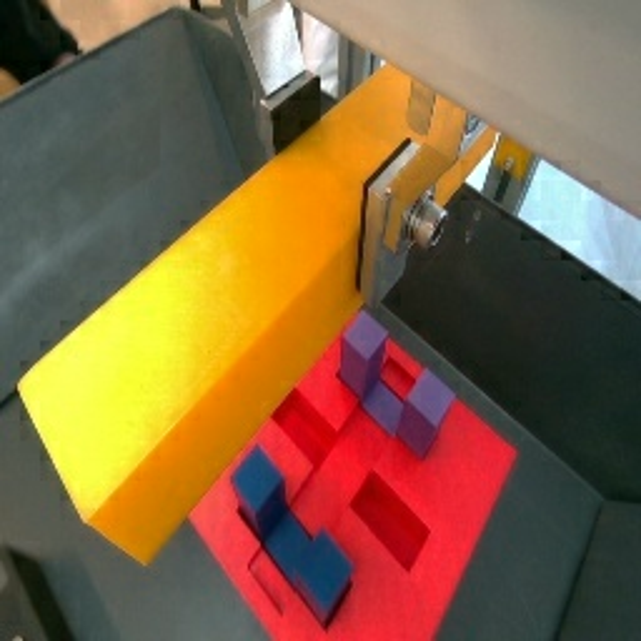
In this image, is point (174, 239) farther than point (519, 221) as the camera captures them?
Yes

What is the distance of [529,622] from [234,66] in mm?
565

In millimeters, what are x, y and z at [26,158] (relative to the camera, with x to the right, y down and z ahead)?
(-336, -142, 452)

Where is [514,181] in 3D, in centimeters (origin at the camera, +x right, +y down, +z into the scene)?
(20.7, -10.7, 39.9)

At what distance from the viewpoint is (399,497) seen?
34.3cm

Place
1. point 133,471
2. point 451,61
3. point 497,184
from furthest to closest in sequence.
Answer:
point 497,184
point 133,471
point 451,61

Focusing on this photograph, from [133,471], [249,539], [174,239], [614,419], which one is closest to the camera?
[133,471]

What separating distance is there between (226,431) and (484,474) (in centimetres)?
31.1

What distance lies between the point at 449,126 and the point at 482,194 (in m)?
0.293

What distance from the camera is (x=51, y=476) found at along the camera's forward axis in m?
0.405

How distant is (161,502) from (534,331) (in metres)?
0.374

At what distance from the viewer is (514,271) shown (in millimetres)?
366

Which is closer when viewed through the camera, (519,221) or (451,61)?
(451,61)

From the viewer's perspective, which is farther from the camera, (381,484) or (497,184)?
(497,184)

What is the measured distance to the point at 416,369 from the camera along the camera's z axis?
1.307 feet

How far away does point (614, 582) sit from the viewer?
335 millimetres

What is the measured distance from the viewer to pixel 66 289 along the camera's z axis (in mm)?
475

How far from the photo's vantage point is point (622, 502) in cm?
37.6

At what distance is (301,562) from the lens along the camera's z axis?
0.888 feet

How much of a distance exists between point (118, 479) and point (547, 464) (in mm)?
445

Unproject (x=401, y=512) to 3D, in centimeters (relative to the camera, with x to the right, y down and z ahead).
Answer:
(8.0, 13.1, 35.3)

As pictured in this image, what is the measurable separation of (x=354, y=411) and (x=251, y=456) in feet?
0.403

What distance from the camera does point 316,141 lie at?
0.443 ft
